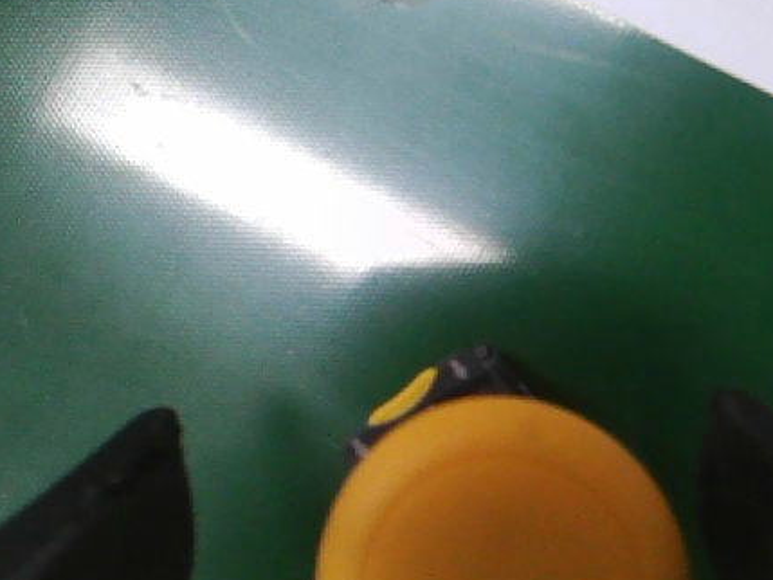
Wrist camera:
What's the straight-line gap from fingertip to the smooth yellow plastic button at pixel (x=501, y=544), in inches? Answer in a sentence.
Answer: The smooth yellow plastic button at pixel (x=501, y=544) is located 0.8 inches from the end effector's fingertips.
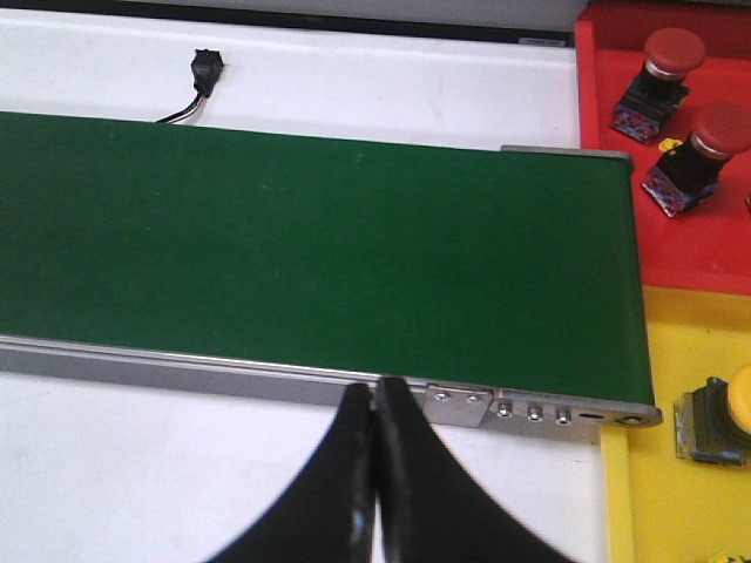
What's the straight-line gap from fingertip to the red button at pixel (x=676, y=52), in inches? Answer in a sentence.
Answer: The red button at pixel (x=676, y=52) is located 14.5 inches from the end effector's fingertips.
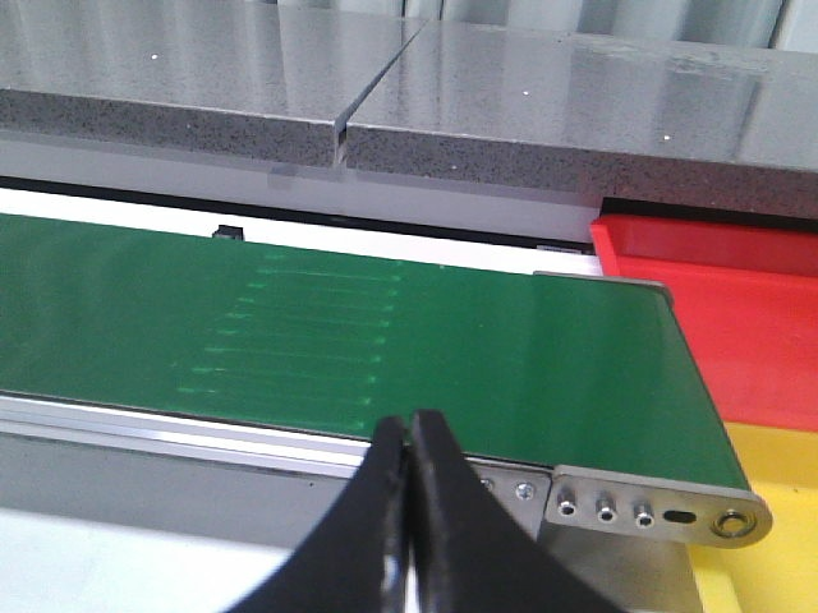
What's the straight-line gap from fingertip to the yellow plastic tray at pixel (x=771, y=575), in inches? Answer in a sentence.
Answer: The yellow plastic tray at pixel (x=771, y=575) is located 9.9 inches from the end effector's fingertips.
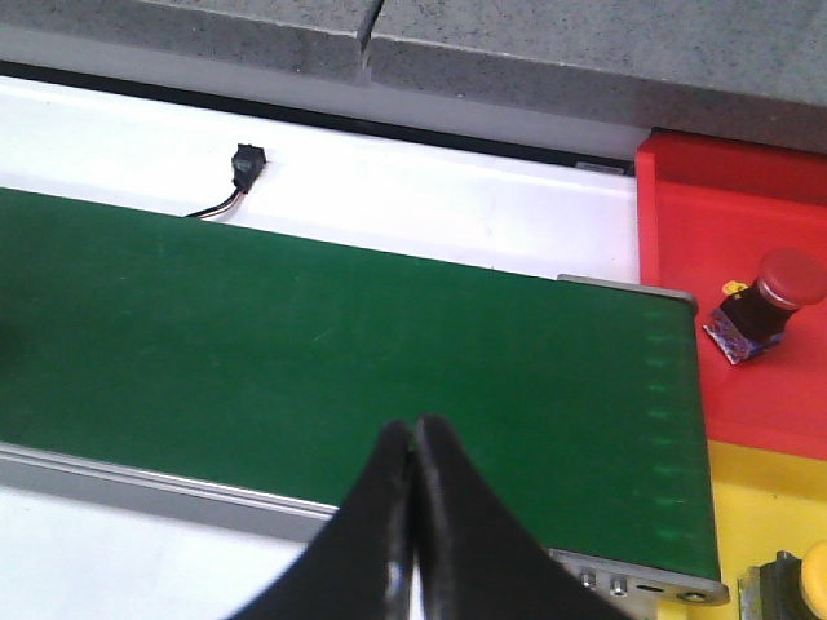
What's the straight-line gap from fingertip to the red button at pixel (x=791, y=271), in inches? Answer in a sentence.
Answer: The red button at pixel (x=791, y=271) is located 13.0 inches from the end effector's fingertips.
